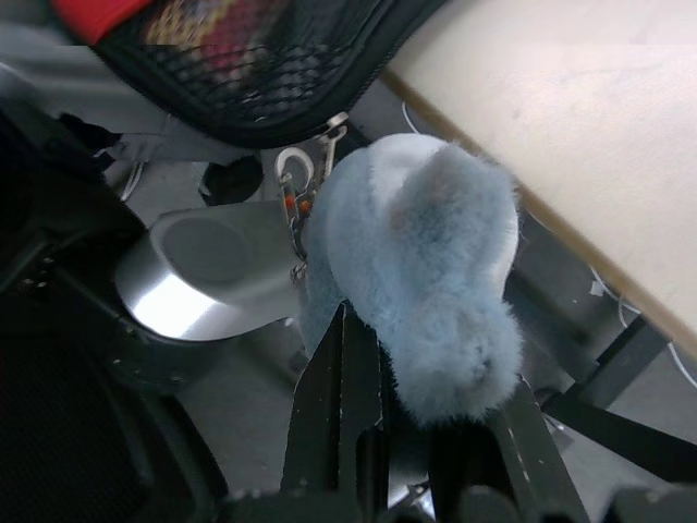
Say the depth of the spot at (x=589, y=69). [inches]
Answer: 6.6 inches
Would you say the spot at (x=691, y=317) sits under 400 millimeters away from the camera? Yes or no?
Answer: yes
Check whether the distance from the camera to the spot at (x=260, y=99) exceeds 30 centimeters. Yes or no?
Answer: no
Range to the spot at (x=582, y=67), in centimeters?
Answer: 16.8 centimeters
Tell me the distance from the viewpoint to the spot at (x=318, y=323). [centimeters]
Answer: 9.7 centimeters
